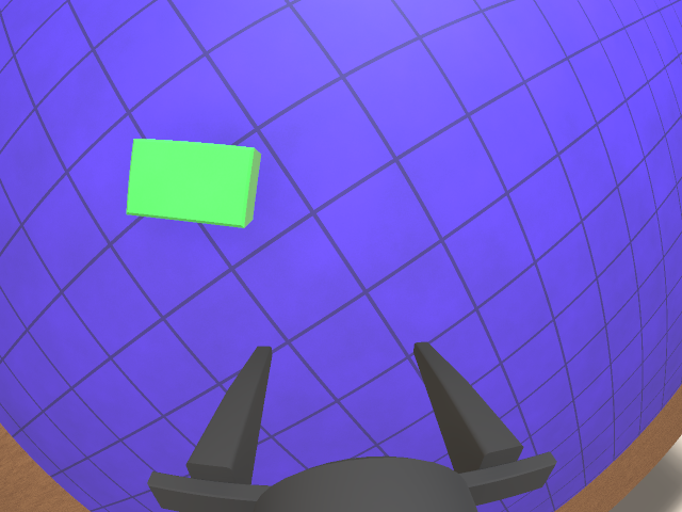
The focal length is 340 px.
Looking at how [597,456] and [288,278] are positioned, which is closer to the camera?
[288,278]

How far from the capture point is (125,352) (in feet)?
0.608

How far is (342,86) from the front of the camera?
17.2 cm

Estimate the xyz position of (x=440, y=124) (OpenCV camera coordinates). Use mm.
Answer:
(58, -77, 184)

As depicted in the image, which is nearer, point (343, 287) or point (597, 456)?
point (343, 287)

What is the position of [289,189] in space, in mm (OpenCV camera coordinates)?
(-28, -36, 180)

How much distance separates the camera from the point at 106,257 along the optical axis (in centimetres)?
17.1

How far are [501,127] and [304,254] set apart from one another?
14.6 cm

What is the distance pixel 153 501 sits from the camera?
216 mm

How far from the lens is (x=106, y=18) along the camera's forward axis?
0.454 feet

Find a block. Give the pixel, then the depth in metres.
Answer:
[193, 181], 0.137 metres

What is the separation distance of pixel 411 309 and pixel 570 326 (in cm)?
14.9

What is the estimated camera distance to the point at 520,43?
0.585 ft

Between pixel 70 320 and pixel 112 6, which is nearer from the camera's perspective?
pixel 112 6

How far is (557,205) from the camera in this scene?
0.678 feet

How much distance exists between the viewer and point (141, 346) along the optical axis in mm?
186

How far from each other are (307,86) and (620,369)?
1.277 feet

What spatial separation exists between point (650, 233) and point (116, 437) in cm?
49.6
